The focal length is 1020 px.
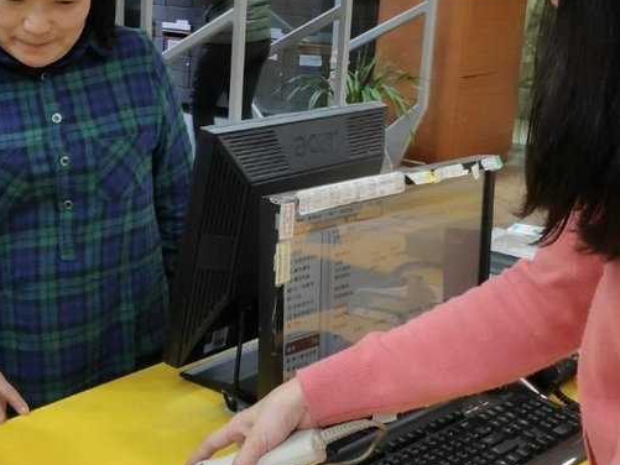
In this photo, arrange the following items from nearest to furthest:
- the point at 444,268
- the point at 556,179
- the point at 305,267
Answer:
the point at 556,179 < the point at 305,267 < the point at 444,268

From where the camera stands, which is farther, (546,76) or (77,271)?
(77,271)

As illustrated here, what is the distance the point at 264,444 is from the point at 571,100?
19.3 inches

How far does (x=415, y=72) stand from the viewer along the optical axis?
564 cm

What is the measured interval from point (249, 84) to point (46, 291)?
3.45 meters

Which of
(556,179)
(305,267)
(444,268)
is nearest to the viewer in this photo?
(556,179)

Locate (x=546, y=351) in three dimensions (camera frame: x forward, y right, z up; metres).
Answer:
(1.10, 0.24, -0.12)

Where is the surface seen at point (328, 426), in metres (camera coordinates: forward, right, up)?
(1.08, 0.02, -0.20)

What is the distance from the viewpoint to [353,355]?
1081 millimetres

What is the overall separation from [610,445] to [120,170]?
1011mm

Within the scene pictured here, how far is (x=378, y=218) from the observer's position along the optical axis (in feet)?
4.47

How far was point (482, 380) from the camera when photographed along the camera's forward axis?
3.61ft

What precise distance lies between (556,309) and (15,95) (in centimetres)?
91

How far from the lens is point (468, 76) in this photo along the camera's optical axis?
18.6ft

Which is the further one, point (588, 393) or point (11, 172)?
point (11, 172)

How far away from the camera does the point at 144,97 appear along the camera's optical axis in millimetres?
1692

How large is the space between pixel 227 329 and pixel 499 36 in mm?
4676

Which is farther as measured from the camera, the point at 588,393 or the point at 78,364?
the point at 78,364

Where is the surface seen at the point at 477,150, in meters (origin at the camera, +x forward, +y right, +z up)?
(5.83, 0.91, 0.46)

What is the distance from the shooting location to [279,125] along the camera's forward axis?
1.39 m

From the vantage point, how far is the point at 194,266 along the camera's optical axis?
53.0 inches

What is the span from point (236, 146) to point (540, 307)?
0.45m

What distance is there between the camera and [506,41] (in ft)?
19.3
